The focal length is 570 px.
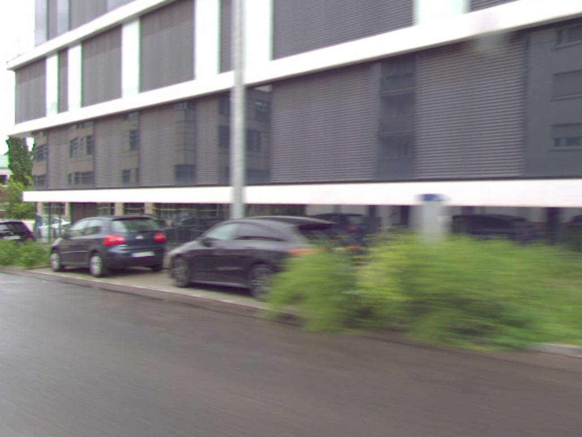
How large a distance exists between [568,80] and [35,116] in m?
28.1

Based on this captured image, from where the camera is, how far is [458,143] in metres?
12.4

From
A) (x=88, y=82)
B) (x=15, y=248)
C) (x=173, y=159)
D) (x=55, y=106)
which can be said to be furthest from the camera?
(x=55, y=106)

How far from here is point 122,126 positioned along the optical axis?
2430 cm

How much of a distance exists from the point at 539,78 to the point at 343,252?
6148 mm

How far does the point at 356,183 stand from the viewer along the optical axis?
14321 millimetres

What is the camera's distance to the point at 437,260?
270 inches

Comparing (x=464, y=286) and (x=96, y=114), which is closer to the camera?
(x=464, y=286)

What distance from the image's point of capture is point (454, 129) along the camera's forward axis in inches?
489

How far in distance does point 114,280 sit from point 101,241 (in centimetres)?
108

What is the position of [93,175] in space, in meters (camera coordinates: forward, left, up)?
(26.19, 8.64, 1.88)

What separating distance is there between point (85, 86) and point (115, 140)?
3.85m

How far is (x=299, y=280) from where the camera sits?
8175 millimetres

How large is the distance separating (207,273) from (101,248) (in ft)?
13.5

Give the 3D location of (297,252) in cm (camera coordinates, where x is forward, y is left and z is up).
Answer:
(951, -13, -56)

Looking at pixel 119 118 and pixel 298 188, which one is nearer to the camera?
pixel 298 188

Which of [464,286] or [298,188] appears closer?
[464,286]

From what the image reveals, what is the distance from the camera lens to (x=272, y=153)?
56.4 feet

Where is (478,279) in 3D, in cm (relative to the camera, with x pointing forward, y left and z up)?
(632, -216, -68)

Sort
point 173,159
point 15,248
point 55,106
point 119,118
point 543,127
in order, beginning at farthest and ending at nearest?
point 55,106, point 119,118, point 173,159, point 15,248, point 543,127

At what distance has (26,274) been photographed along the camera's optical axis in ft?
53.8

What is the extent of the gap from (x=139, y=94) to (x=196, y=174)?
4672mm

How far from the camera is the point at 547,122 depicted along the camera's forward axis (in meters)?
10.8
